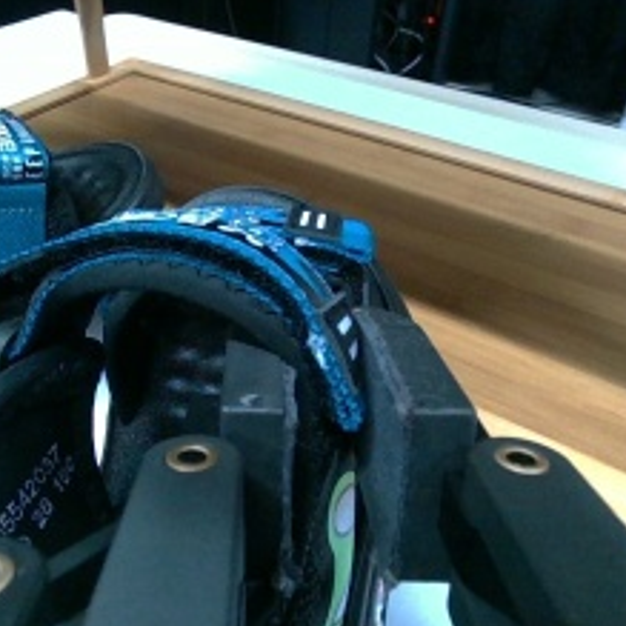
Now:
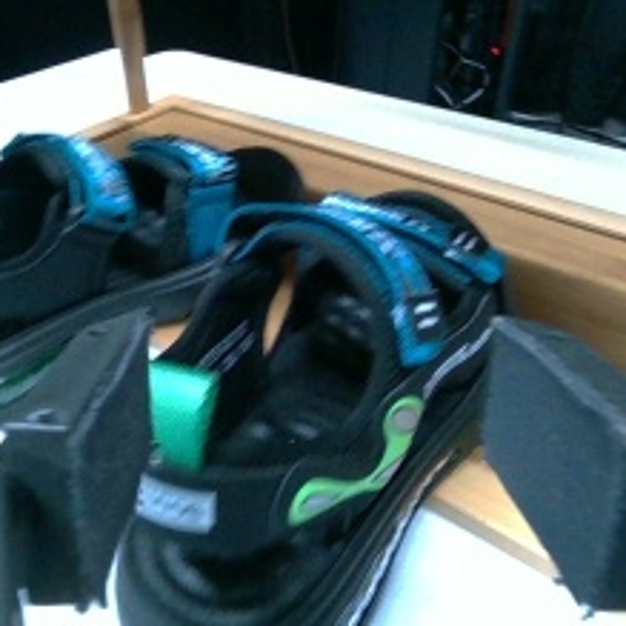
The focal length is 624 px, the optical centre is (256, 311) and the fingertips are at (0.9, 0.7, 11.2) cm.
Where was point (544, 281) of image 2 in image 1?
[511, 239]
